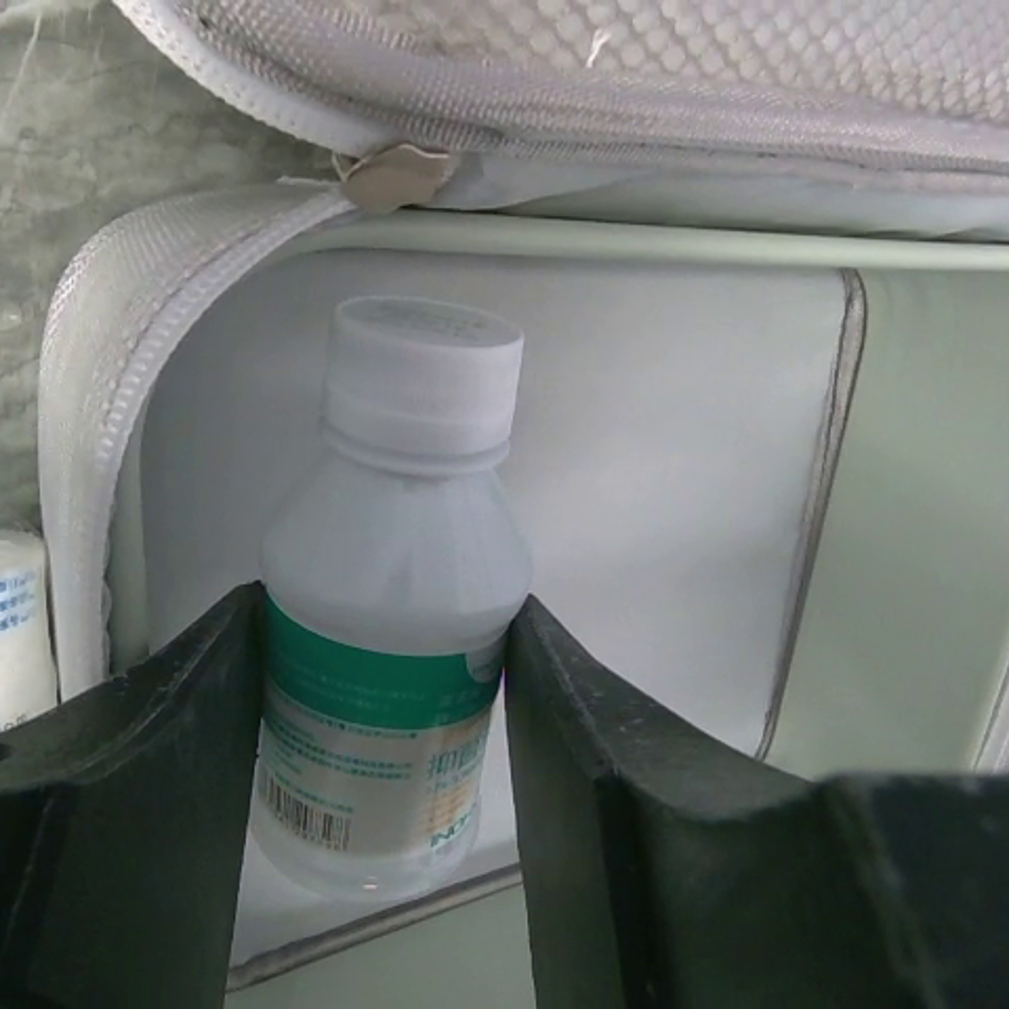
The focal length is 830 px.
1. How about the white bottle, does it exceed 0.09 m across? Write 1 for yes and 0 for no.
0
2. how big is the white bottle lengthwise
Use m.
0.101 m.
